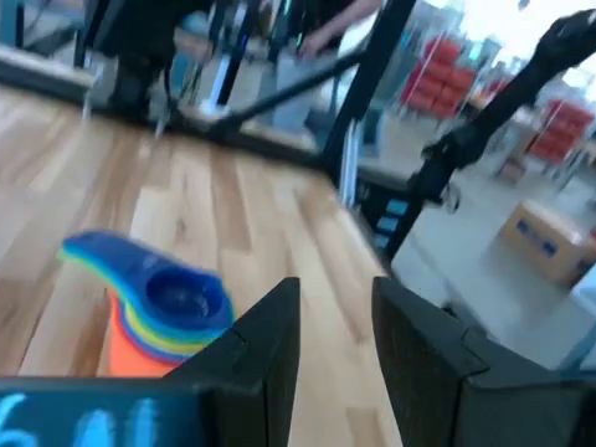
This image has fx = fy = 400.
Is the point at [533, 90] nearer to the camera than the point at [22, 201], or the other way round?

the point at [22, 201]

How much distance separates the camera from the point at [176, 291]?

27.6 cm

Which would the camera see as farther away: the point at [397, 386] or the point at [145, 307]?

the point at [145, 307]

